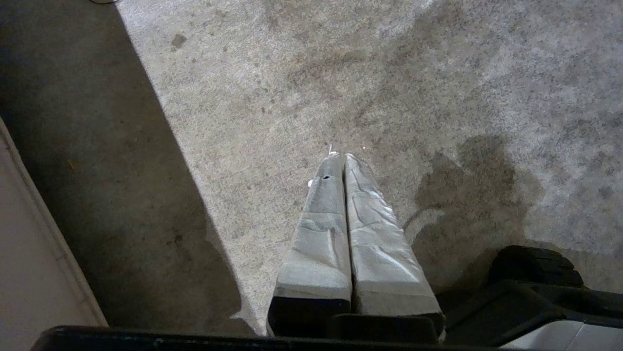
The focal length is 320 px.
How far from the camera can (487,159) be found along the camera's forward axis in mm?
510

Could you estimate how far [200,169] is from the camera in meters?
0.53

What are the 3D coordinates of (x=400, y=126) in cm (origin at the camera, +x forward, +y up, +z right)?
(50.6, 8.6, 14.3)

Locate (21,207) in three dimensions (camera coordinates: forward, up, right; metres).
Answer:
(0.362, -0.032, -0.337)

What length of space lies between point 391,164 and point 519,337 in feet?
0.95

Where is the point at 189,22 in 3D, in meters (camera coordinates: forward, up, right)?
(0.489, 0.247, -0.192)

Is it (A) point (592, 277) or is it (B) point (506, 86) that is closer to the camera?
(B) point (506, 86)

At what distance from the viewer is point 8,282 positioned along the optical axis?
312 mm

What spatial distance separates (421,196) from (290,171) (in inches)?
8.76

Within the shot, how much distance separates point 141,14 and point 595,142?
75.0cm

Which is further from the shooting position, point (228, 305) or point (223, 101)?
point (228, 305)

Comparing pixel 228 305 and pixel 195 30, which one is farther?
pixel 228 305

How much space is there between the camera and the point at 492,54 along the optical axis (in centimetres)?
48.3

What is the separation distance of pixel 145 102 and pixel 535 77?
62.2 centimetres

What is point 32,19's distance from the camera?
0.49 m

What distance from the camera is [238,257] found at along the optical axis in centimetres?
55.0

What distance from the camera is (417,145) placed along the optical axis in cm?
51.0

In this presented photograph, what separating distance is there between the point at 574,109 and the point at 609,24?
0.13 metres

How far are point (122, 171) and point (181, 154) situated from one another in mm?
107

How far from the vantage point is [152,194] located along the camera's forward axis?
1.755 ft

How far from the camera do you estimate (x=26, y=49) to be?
1.649 feet
